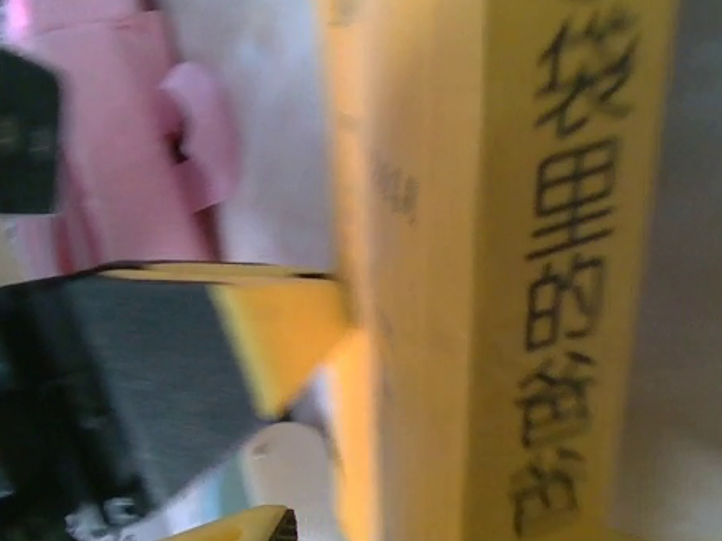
- depth at point [106, 172]: 28.2 cm
- far object point [247, 134] vs point [669, 331]: point [247, 134]
- point [29, 181] observed depth: 17.7 cm
- farthest of point [19, 455] and point [549, 112]: point [19, 455]
- depth reading for point [82, 257]: 29.5 cm
- 3D dist point [29, 181] to point [106, 172]: 10.9 cm
